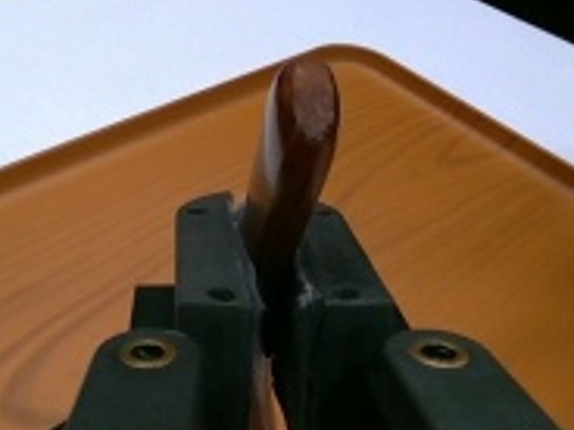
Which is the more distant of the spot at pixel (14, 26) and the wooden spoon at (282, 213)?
spot at pixel (14, 26)

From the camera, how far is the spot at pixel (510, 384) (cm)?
7.2

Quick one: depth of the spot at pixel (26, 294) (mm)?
281

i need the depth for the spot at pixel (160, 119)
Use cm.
38.0

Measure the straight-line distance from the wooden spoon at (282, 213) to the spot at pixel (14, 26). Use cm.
42.0

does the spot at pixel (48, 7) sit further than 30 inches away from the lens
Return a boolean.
False

